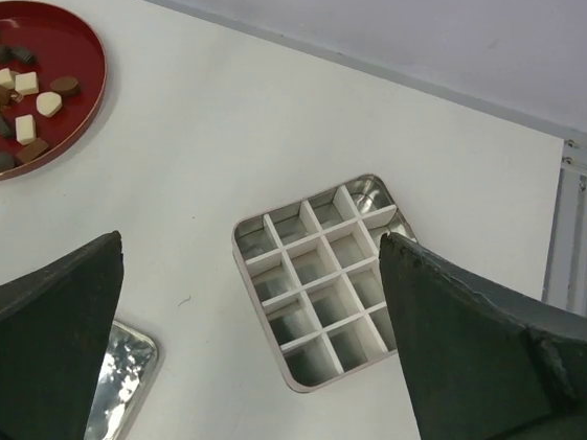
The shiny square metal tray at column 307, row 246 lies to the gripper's right.
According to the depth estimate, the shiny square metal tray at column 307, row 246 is 0.48 meters from the camera.
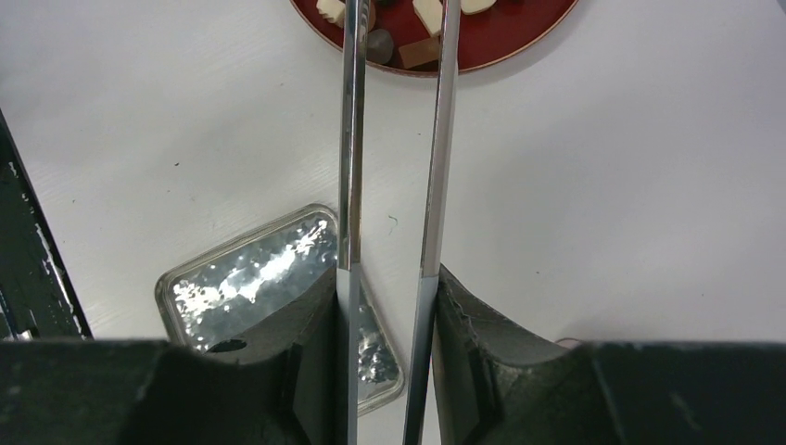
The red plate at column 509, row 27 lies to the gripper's right.
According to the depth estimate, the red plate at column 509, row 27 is 0.36 meters from the camera.
